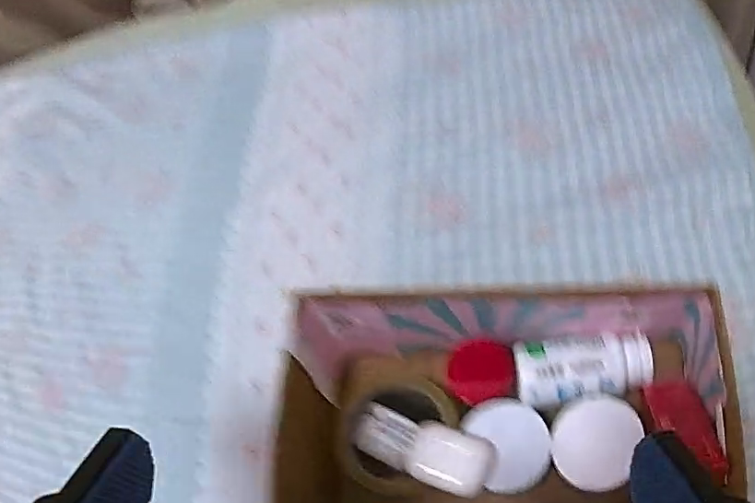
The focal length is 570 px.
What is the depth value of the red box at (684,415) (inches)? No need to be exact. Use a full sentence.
The red box at (684,415) has a depth from the camera of 13 in.

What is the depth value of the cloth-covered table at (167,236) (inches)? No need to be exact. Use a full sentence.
The cloth-covered table at (167,236) has a depth from the camera of 23 in.

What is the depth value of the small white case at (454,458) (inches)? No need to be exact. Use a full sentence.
The small white case at (454,458) has a depth from the camera of 15 in.

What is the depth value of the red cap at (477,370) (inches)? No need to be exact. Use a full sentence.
The red cap at (477,370) has a depth from the camera of 16 in.

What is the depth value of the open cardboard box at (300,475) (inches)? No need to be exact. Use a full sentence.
The open cardboard box at (300,475) has a depth from the camera of 15 in.

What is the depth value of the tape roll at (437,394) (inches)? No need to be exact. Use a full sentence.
The tape roll at (437,394) has a depth from the camera of 16 in.

